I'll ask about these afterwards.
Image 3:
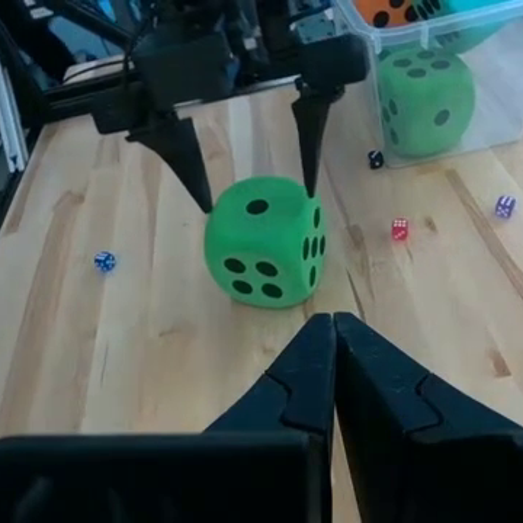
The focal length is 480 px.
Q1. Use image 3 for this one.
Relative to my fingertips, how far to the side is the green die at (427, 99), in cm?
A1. 10.8 centimeters to the right

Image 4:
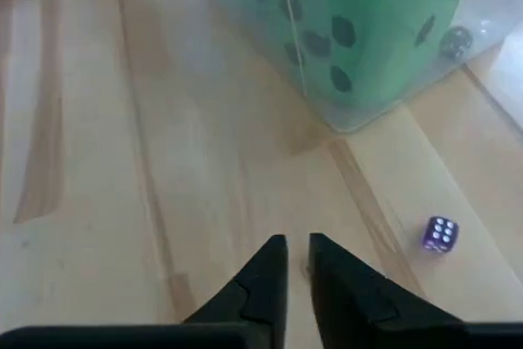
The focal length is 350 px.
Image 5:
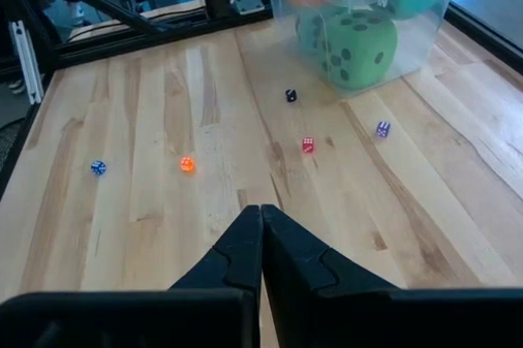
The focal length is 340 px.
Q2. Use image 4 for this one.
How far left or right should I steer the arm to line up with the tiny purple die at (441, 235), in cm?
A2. 7.0 centimeters to the right

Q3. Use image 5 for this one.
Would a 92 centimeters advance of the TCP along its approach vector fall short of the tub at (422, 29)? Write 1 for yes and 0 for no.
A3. 0

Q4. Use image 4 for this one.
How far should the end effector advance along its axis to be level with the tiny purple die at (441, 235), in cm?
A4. 5.3 centimeters

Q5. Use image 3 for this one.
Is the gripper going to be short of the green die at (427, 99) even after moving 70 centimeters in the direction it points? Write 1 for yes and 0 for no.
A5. 0

